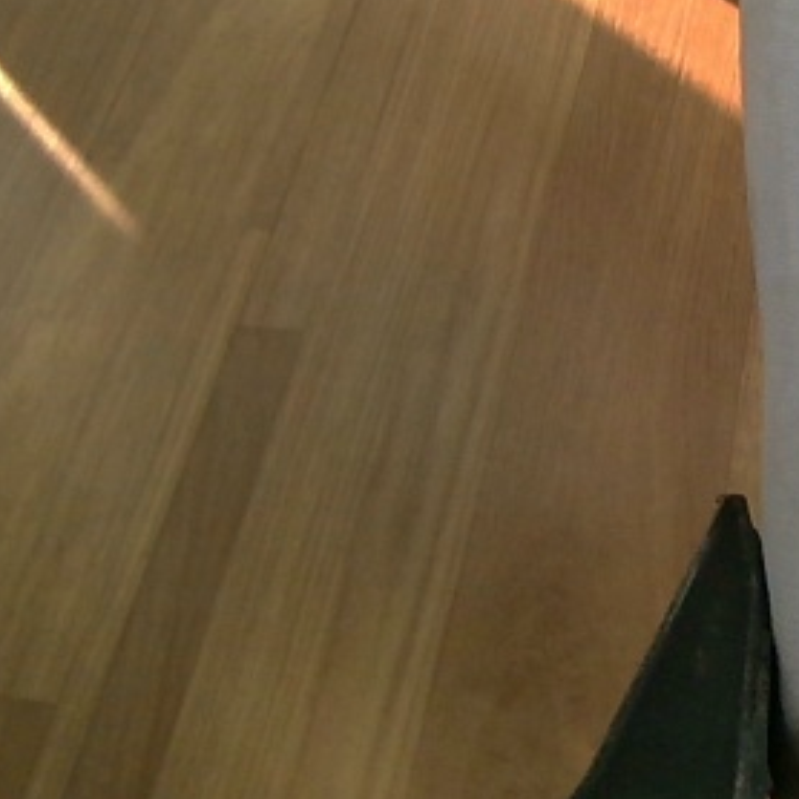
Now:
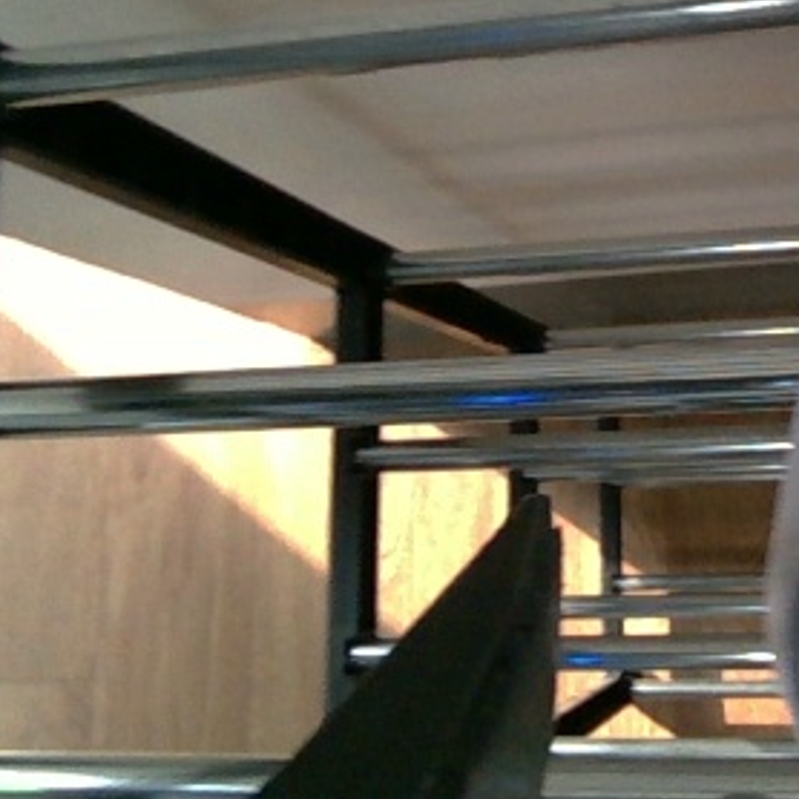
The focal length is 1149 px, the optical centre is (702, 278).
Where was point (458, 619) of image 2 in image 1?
on the gripper
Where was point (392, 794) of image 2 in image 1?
on the gripper
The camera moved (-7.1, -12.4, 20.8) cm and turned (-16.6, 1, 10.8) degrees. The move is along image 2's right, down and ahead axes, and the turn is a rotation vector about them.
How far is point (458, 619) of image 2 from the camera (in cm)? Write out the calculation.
In image 1: it moves with the camera, so can't triangulate
Depth by eye ≈ 8.1 cm
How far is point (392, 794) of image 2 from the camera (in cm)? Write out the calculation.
In image 1: it moves with the camera, so can't triangulate
Depth by eye ≈ 6.5 cm
